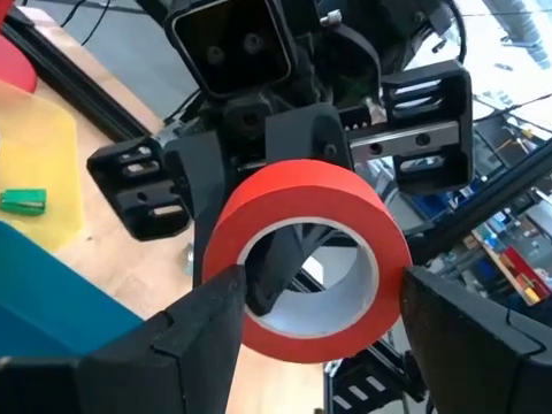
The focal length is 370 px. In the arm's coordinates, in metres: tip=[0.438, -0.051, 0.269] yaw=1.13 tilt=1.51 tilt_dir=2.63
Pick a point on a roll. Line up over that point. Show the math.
Roll: at (322, 326)
Where the gripper would land: (320, 275)
Gap right in the picture ≈ 0.016 m
Gap up in the picture ≈ 0.002 m
Picture right, in the arm's axes = (cos(yaw), sin(yaw)) = (cos(1.13), sin(1.13)) = (0.427, 0.904)
Picture up, in the arm's axes = (-sin(yaw), cos(yaw)) = (-0.904, 0.427)
Move = gap right * picture right + gap up * picture up = 0.016 * (0.427, 0.904) + 0.002 * (-0.904, 0.427) = (0.005, 0.015) m
New position = tip + move = (0.438, -0.051) + (0.005, 0.015) = (0.443, -0.036) m
Distance to move = sqrt(0.005^2 + 0.015^2) = 0.016 m
Lined up to begin with (within 0.02 m)? 0.016 < 0.02, so yes
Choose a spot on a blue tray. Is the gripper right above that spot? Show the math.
Blue tray: at (5, 304)
Where the gripper would land: (320, 275)
Gap right in the picture ≈ -0.077 m
Gap up in the picture ≈ 0.147 m (as if seen from straight overhead; perspective puts the point's pixel below the landing spot)
Picture right, in the arm's axes = (cos(yaw), sin(yaw)) = (cos(1.13), sin(1.13)) = (0.427, 0.904)
Picture up, in the arm's axes = (-sin(yaw), cos(yaw)) = (-0.904, 0.427)
Move = gap right * picture right + gap up * picture up = -0.077 * (0.427, 0.904) + 0.147 * (-0.904, 0.427) = (-0.166, -0.007) m
New position = tip + move = (0.438, -0.051) + (-0.166, -0.007) = (0.272, -0.058) m
Distance to move = sqrt((-0.166)^2 + (-0.007)^2) = 0.166 m
Lined up (within 0.02 m)? 0.166 >= 0.02, so no
